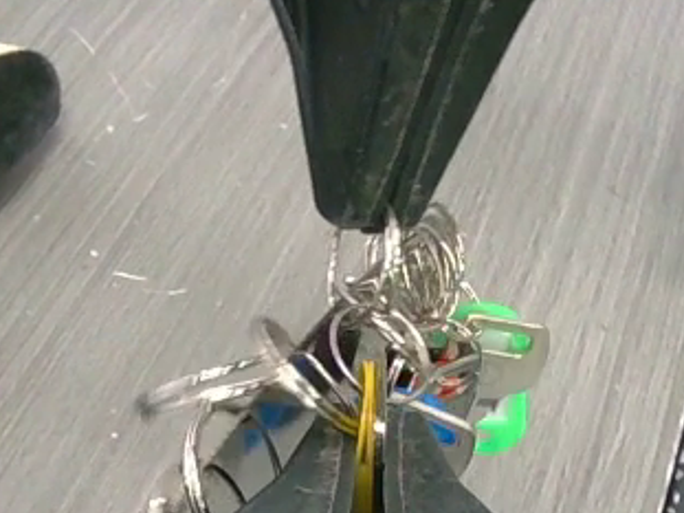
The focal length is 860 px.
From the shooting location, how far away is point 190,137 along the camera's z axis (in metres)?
0.48

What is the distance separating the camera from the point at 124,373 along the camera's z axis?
39.4 cm

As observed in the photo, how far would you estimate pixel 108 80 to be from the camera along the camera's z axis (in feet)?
1.70

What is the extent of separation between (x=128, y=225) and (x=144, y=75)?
4.45 inches

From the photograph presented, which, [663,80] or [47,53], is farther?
[47,53]

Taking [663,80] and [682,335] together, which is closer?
[682,335]

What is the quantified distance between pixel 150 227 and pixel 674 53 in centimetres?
31.5

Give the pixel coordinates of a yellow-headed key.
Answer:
[372,456]

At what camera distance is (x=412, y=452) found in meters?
0.12

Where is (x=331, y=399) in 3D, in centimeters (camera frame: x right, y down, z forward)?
(-0.2, 2.3, 13.8)

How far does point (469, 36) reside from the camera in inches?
4.64

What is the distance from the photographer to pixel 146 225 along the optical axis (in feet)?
1.47

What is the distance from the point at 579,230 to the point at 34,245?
27.5 centimetres

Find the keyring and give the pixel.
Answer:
(207, 388)

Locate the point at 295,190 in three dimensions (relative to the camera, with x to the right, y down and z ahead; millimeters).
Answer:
(-24, -34, 456)

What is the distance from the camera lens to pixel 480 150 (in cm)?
46.6

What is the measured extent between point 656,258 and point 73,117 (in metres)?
0.33

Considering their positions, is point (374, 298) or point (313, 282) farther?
point (313, 282)

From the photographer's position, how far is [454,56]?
120 mm
